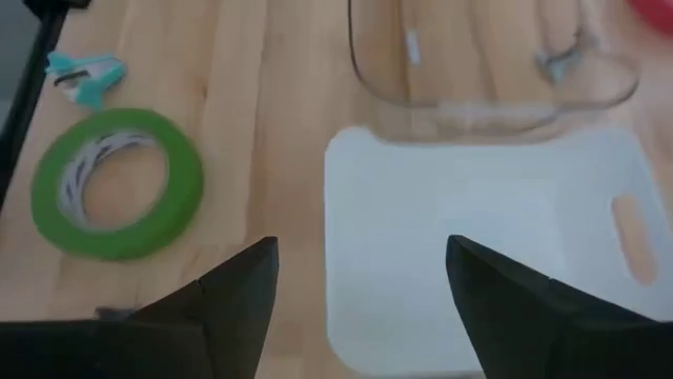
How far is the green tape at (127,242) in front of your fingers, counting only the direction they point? 4.6 inches
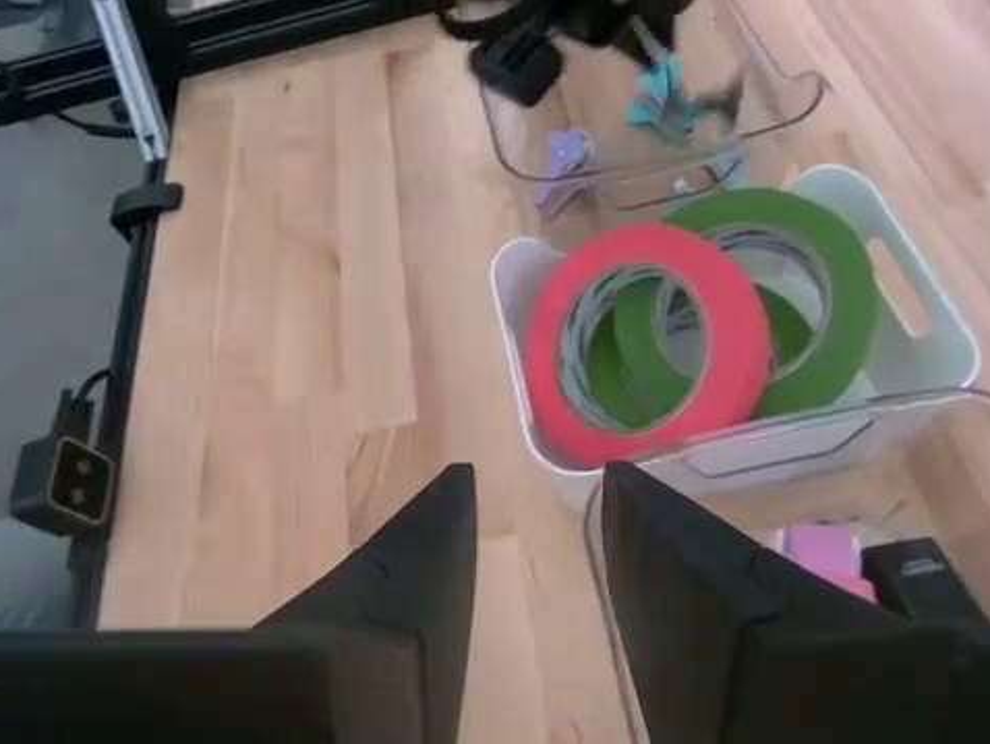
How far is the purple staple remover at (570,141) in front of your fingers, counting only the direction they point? 14.5 inches
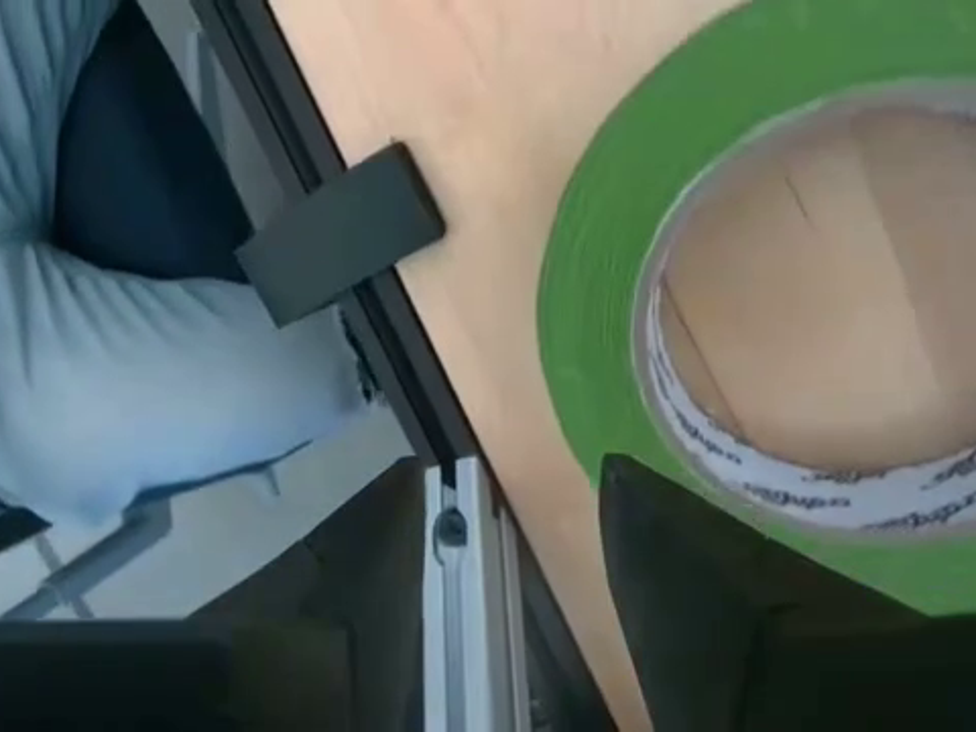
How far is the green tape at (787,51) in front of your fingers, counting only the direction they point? 0.9 inches
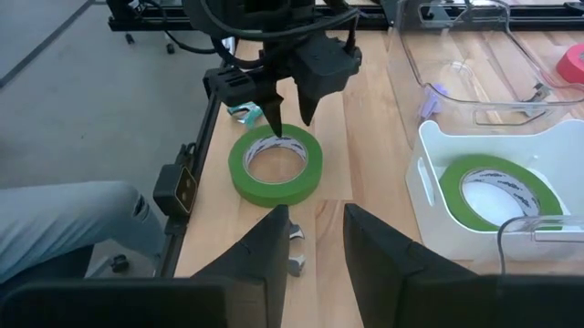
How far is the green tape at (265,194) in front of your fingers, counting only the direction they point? 8.5 inches
